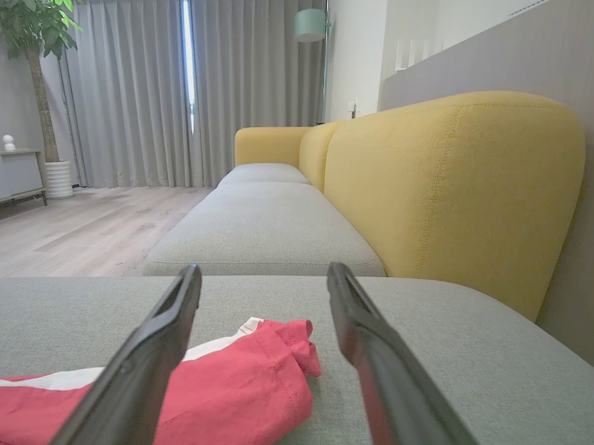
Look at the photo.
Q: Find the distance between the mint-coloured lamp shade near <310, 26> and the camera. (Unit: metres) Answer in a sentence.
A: The z-distance from the camera to the mint-coloured lamp shade near <310, 26> is 2.96 m.
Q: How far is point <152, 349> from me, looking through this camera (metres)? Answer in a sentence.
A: Point <152, 349> sits 0.07 m from the camera.
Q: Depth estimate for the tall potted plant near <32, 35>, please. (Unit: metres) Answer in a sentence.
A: The range from the camera to the tall potted plant near <32, 35> is 2.55 m.
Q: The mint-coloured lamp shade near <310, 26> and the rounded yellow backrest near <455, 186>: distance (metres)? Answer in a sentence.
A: The vector from the mint-coloured lamp shade near <310, 26> to the rounded yellow backrest near <455, 186> has a length of 2.90 m.
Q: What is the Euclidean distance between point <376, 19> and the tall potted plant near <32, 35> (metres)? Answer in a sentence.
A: The straight-line distance between point <376, 19> and the tall potted plant near <32, 35> is 2.89 m.
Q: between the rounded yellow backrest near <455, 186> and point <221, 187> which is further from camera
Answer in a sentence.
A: Ranking the rounded yellow backrest near <455, 186> and point <221, 187> by depth, the farther comes out as point <221, 187>.
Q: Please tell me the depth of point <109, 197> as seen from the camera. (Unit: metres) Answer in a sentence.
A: From the look of it, point <109, 197> is 2.95 m from the camera.
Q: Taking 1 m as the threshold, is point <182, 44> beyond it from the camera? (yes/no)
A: yes
